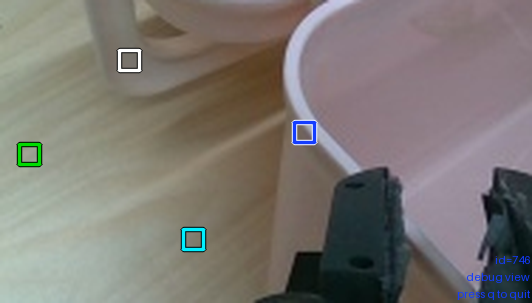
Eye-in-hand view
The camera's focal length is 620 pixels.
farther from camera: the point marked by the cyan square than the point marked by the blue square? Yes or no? Yes.
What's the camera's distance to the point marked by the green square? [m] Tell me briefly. Roughly 0.257 metres from the viewpoint.
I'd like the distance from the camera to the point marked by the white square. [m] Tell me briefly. The depth is 0.235 metres.
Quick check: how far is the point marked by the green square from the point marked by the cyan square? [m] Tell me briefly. roughly 0.071 metres
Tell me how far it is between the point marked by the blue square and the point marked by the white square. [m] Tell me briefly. Roughly 0.147 metres in a straight line.
